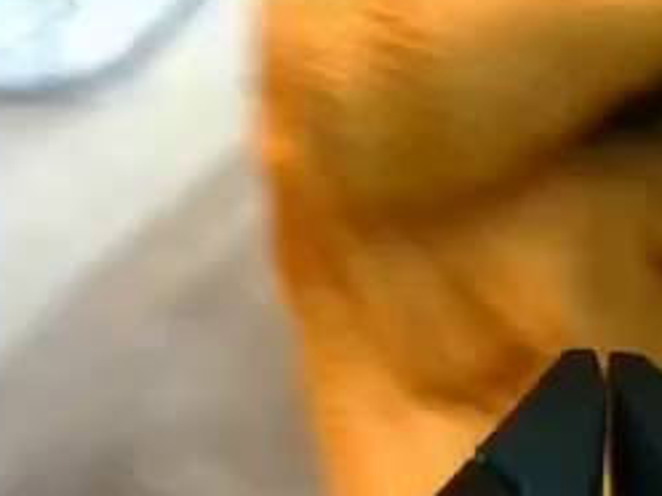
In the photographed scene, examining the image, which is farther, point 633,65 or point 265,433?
point 265,433

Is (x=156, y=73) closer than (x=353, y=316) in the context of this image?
No

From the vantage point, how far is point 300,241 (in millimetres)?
132

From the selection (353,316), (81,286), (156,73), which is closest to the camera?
(353,316)

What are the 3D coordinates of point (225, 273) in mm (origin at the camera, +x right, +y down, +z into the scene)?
(-18, 5, 165)

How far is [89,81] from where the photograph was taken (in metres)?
0.204

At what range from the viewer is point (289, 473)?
5.37 inches

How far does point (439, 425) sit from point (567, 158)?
0.142 feet

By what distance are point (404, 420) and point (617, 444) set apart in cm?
4.7

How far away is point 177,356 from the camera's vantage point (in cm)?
15.2

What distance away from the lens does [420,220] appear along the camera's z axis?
0.124 m

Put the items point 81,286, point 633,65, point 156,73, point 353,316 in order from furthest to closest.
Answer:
point 156,73 → point 81,286 → point 353,316 → point 633,65

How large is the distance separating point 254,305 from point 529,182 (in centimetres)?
5.9

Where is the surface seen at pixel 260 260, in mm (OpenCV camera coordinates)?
(-12, 2, 167)

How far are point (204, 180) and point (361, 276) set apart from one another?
0.063 meters

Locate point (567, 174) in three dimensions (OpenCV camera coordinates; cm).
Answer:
(3.4, -1.1, 12.3)

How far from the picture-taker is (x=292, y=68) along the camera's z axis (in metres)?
0.116

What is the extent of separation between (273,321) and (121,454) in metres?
0.033

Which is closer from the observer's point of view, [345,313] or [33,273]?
[345,313]

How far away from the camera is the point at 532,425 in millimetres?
81

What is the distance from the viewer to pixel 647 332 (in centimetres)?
13.2

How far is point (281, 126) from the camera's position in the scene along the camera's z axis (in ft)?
0.396
